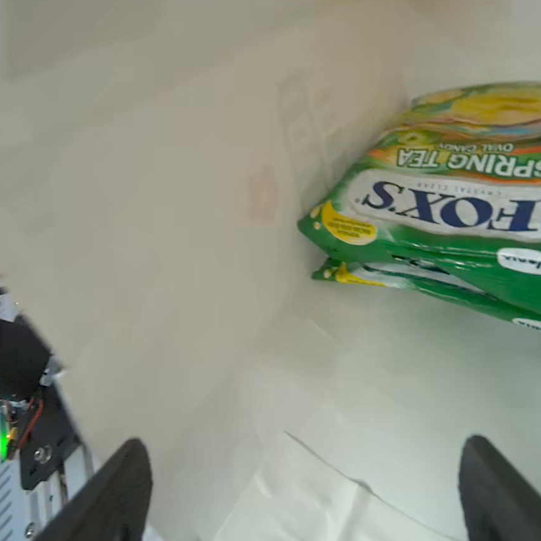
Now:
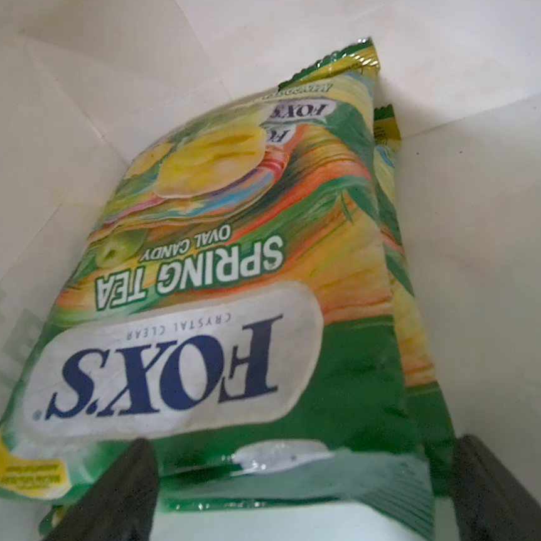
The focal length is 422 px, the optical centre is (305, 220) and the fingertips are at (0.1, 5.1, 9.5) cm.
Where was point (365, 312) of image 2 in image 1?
out of view
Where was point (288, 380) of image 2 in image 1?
out of view
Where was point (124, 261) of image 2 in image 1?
[423, 144]
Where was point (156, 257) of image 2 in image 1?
[448, 148]
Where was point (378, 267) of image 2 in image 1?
out of view
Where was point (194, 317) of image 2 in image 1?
[472, 187]
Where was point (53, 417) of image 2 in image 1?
[366, 205]
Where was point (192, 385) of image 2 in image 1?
[466, 218]
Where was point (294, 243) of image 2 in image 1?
out of view
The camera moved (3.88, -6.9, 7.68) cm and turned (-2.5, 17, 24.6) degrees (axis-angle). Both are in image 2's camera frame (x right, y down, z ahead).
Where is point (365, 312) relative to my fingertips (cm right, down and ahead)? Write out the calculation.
In image 1: out of view, so can't triangulate
Depth ~ 10.9 cm
Right of the camera ~ 1.6 cm
Down from the camera ~ 2.2 cm
From the fingertips = (right, down, depth) - fingertips = (1.6, 2.2, 10.9) - (0.1, 5.1, 9.5) = (1.5, -2.9, 1.4) cm
Between the fingers? no
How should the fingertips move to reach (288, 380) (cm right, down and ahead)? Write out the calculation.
In image 1: out of view, so can't triangulate
Depth ~ 10.6 cm
Right of the camera ~ -0.4 cm
Down from the camera ~ 3.7 cm
From the fingertips = (right, down, depth) - fingertips = (-0.4, 3.7, 10.6) - (0.1, 5.1, 9.5) = (-0.5, -1.4, 1.1) cm
Between the fingers? no
